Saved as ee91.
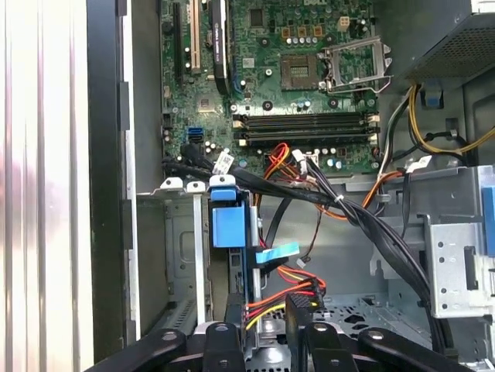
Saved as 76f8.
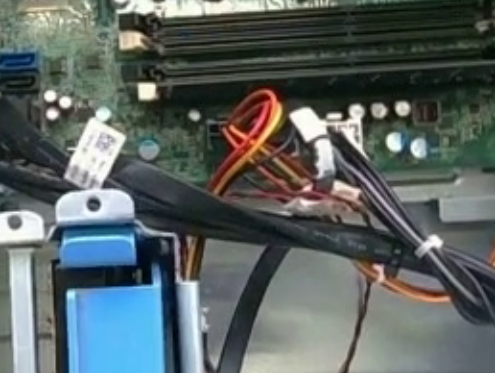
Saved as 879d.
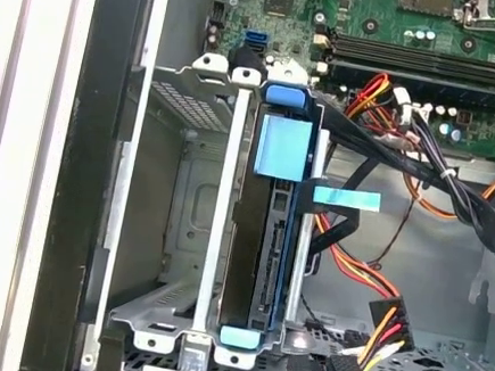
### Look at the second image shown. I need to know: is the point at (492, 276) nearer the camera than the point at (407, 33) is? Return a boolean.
True

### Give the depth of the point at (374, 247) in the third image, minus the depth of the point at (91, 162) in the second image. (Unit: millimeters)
105 mm

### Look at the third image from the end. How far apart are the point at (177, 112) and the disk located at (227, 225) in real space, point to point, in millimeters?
193 mm

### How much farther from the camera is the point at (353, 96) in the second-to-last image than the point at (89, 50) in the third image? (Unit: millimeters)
124 mm

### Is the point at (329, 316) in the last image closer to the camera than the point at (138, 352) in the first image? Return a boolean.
False

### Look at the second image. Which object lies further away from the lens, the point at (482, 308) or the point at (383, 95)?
The point at (383, 95)

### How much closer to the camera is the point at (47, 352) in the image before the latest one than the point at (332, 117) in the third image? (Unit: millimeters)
93 mm

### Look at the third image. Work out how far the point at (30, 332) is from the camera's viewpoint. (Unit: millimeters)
182 mm

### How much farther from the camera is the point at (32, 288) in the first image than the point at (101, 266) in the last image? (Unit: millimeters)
174 mm

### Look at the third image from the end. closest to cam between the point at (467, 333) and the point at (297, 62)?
The point at (467, 333)

